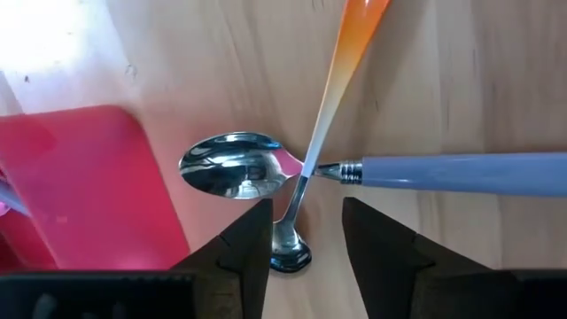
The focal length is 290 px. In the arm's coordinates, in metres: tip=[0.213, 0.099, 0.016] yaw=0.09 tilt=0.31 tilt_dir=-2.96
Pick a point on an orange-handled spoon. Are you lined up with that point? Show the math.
Orange-handled spoon: at (288, 242)
Spot straight below the gripper: (324, 183)
Error right in the image ≈ -0.013 m
Error up in the image ≈ -0.026 m
Image right, in the arm's axes = (cos(yaw), sin(yaw)) = (cos(0.09), sin(0.09)) = (0.996, 0.090)
Image up, in the arm's axes = (-sin(yaw), cos(yaw)) = (-0.090, 0.996)
Move = error right * image right + error up * image up = -0.013 * (0.996, 0.090) + (-0.026) * (-0.090, 0.996) = (-0.011, -0.027) m
Target = tip + move = (0.213, 0.099) + (-0.011, -0.027) = (0.202, 0.072) m
Distance to move = sqrt((-0.011)^2 + (-0.027)^2) = 0.029 m
Lined up (within 0.02 m)? 0.029 >= 0.02, so no
